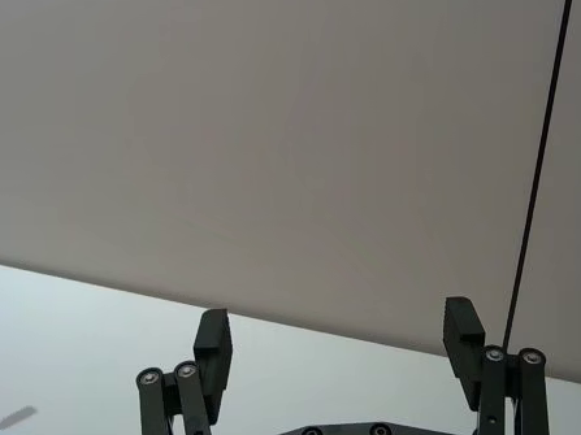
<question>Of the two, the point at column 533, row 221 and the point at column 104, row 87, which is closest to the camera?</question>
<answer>the point at column 533, row 221</answer>
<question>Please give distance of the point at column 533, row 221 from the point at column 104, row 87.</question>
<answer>0.409 m</answer>
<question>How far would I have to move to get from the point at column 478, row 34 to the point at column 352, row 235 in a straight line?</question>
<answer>0.201 m</answer>
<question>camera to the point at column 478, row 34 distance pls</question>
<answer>0.378 m</answer>
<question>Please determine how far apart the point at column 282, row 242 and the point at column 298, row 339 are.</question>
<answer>0.090 m</answer>
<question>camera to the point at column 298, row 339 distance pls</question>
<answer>0.470 m</answer>
